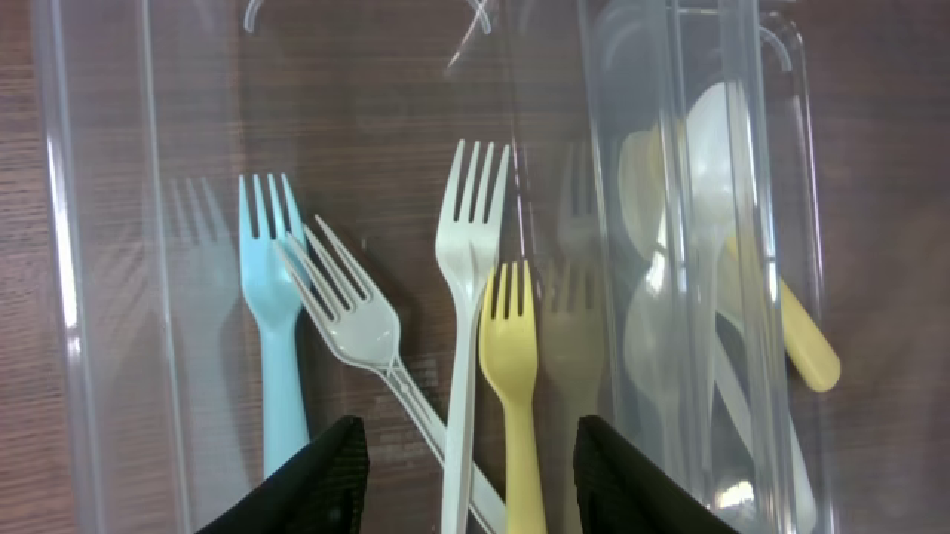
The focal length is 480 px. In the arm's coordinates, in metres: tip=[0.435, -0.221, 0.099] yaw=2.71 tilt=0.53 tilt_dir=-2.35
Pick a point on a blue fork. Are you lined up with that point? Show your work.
Blue fork: pixel (272, 297)
Spot straight below the gripper: (422, 359)
Error right in the image ≈ -0.058 m
Error up in the image ≈ 0.026 m
Image right, in the arm's axes = (cos(yaw), sin(yaw)) = (cos(2.71), sin(2.71)) = (-0.908, 0.418)
Image up, in the arm's axes = (-sin(yaw), cos(yaw)) = (-0.418, -0.908)
Move = error right · image right + error up · image up = -0.058 · (-0.908, 0.418) + 0.026 · (-0.418, -0.908) = (0.042, -0.048) m
New position = tip + move = (0.435, -0.221) + (0.042, -0.048) = (0.477, -0.269) m
Distance to move = √(0.042² + (-0.048)²) = 0.064 m
Lined up (within 0.02 m)? 0.064 ≥ 0.02, so no
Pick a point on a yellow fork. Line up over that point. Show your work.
Yellow fork: pixel (506, 333)
Spot straight below the gripper: (422, 359)
Error right in the image ≈ 0.033 m
Error up in the image ≈ 0.011 m
Image right, in the arm's axes = (cos(yaw), sin(yaw)) = (cos(2.71), sin(2.71)) = (-0.908, 0.418)
Image up, in the arm's axes = (-sin(yaw), cos(yaw)) = (-0.418, -0.908)
Move = error right · image right + error up · image up = 0.033 · (-0.908, 0.418) + 0.011 · (-0.418, -0.908) = (-0.035, 0.004) m
New position = tip + move = (0.435, -0.221) + (-0.035, 0.004) = (0.400, -0.217) m
Distance to move = √((-0.035)² + 0.004²) = 0.035 m
Already lined up (within 0.02 m)? 0.035 ≥ 0.02, so no
